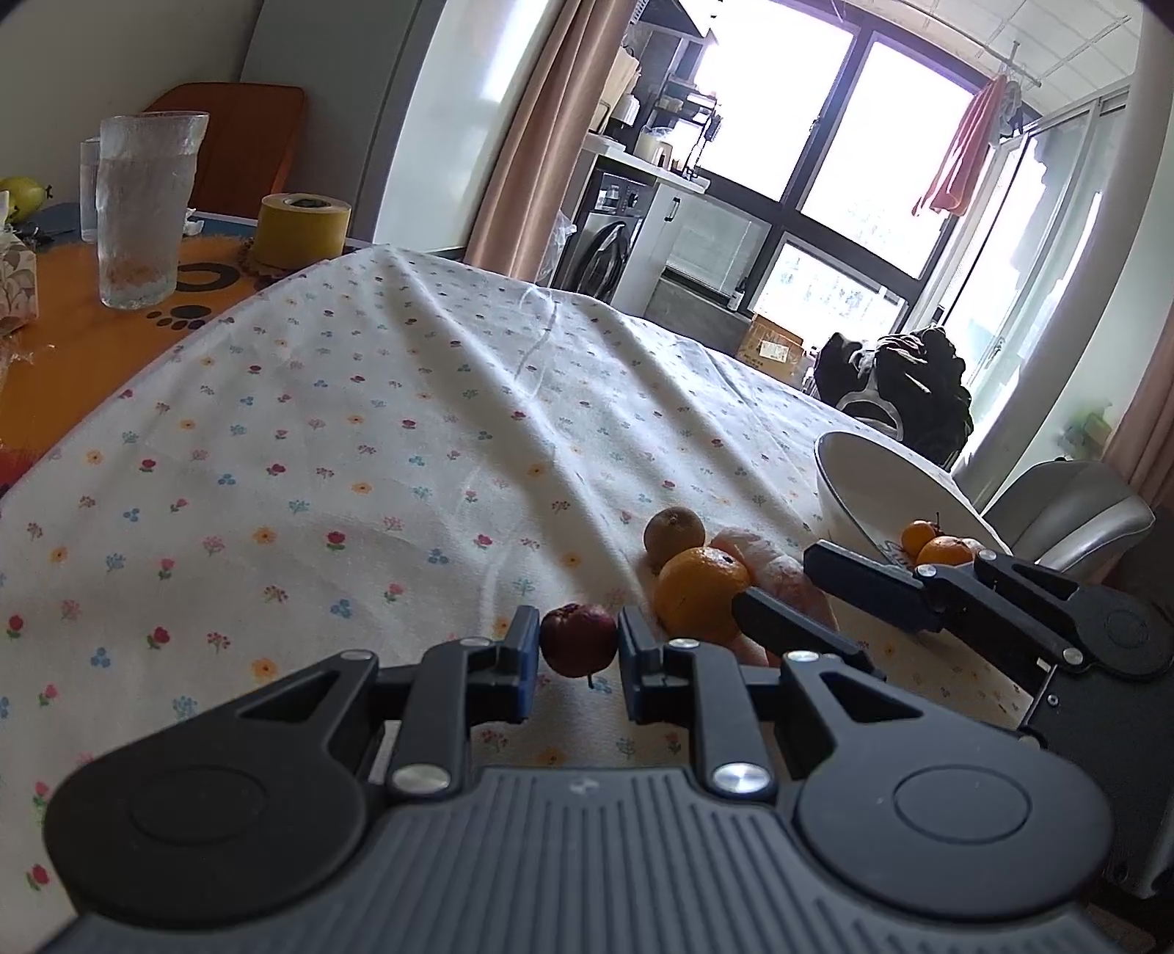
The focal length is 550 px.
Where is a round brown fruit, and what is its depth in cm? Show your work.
Location: (673, 530)
Edges: (646, 551), (698, 516)
Size in the image = sqrt((698 - 646)^2 + (551 - 516)^2) = 63 px
Actual size: about 2.7 cm
Depth = focal length * actual size / size in the image = 550 * 2.7 / 63 = 23.6 cm
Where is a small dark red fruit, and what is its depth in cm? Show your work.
Location: (578, 641)
Edges: (572, 678), (584, 604)
Size in the image = sqrt((584 - 572)^2 + (678 - 604)^2) = 75 px
Actual size: about 2.1 cm
Depth = focal length * actual size / size in the image = 550 * 2.1 / 75 = 15.4 cm
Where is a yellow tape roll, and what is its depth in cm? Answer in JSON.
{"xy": [303, 228], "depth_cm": 35.6}
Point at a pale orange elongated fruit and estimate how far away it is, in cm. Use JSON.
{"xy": [778, 569], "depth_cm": 19.1}
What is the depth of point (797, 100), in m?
2.129
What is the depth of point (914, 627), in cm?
15.0
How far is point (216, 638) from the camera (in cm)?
13.4
